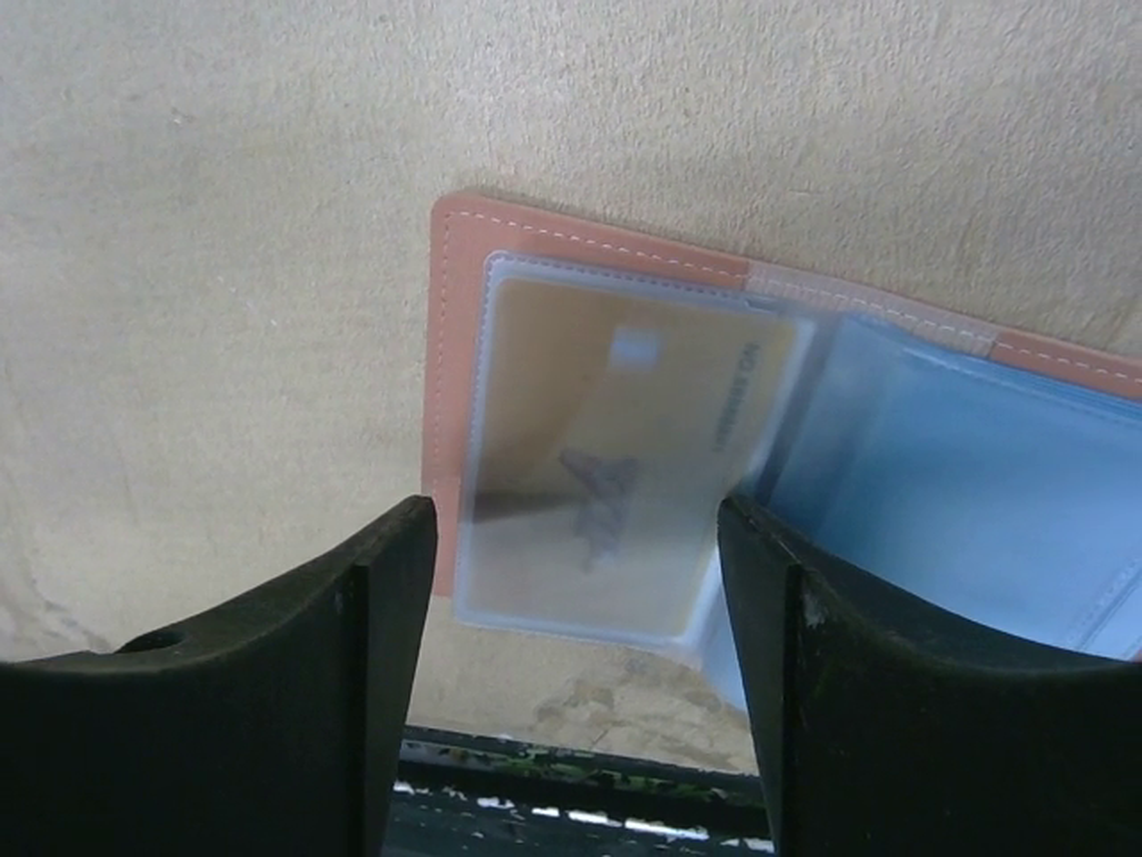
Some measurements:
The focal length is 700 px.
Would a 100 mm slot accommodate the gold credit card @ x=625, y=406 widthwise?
yes

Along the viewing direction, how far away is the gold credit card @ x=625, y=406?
145 mm

